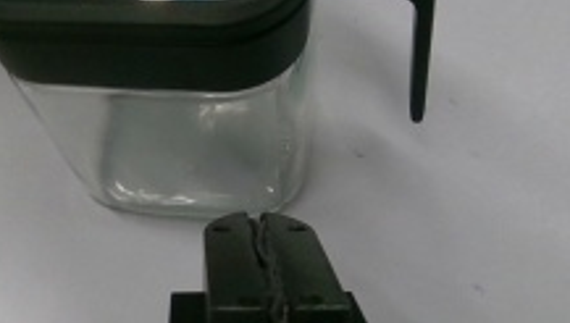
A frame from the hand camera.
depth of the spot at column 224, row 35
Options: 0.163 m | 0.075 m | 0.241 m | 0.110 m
0.110 m
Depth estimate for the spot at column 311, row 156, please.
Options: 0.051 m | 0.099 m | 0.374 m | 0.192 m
0.192 m
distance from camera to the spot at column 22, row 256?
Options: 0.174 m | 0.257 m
0.174 m
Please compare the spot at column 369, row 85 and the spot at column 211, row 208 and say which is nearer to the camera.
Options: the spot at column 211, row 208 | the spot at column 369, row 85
the spot at column 211, row 208
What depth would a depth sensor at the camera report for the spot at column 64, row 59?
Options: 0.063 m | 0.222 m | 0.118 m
0.118 m
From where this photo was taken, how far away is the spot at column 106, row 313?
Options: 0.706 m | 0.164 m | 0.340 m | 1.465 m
0.164 m
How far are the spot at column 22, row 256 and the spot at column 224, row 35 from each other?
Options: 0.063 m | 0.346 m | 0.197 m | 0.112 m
0.112 m
